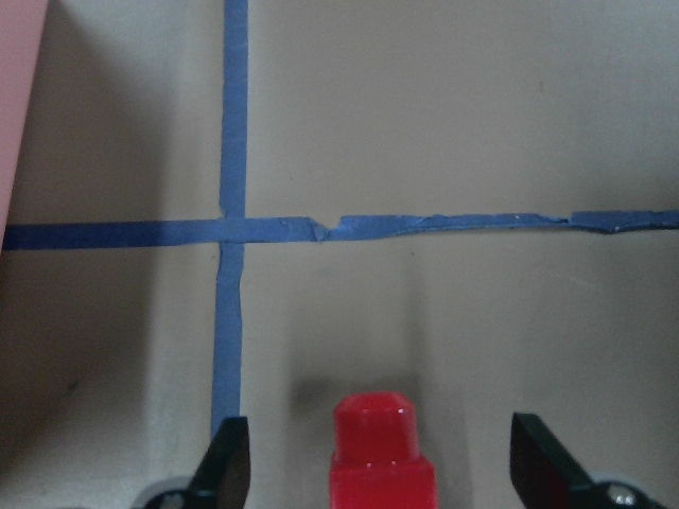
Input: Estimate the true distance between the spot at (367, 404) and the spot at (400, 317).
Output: I'd say 1.5 in.
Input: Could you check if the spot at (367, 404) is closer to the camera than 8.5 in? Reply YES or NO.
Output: YES.
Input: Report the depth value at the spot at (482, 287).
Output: It's 7.4 in away.
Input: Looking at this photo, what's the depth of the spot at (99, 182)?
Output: It's 7.7 in away.
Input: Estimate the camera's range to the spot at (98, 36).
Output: 8.2 in.
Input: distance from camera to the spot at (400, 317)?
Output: The spot at (400, 317) sits about 7.3 in away.
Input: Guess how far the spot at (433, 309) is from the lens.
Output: That's 7.3 in.
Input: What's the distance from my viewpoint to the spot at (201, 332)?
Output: It's roughly 7.2 in from the lens.
